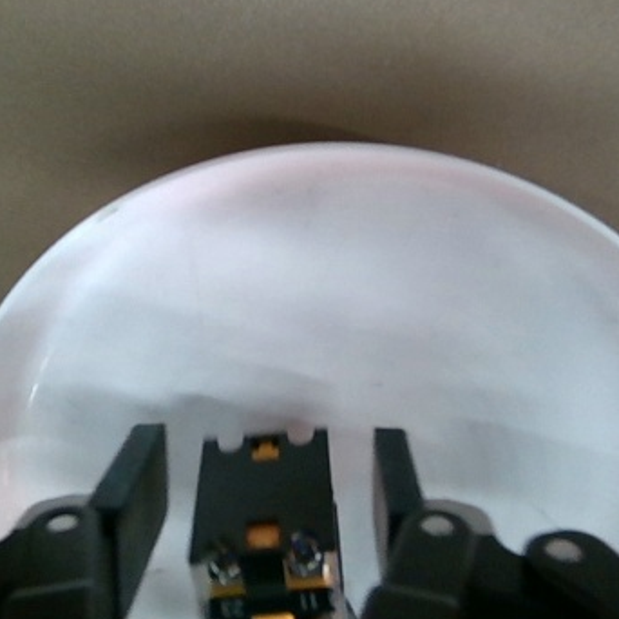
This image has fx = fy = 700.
How far sideways must you move the gripper to be aligned with the plate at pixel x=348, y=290, in centimetres? Just the number. Count right as positive. -> 1.7
Vertically, in the tool's frame, how far is it from the tool tip's line to the plate, in centimetres? Just the number. Count up as positive. -> 4.2
